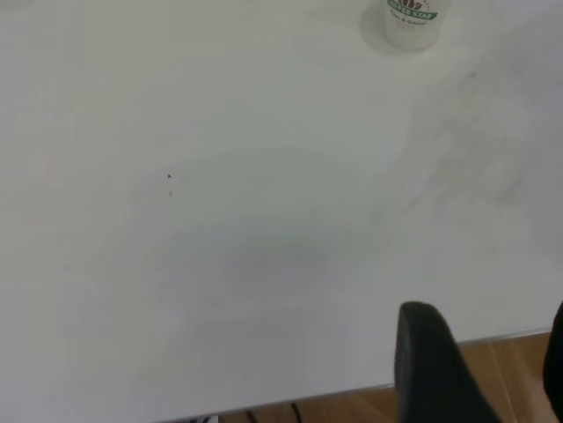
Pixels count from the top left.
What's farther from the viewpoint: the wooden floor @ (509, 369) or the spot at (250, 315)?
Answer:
wooden floor @ (509, 369)
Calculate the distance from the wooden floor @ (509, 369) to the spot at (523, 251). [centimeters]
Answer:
92.6
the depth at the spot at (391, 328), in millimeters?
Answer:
477
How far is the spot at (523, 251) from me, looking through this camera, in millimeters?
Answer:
506
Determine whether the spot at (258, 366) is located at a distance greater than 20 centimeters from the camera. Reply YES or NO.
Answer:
YES
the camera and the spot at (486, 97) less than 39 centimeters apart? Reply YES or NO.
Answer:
NO
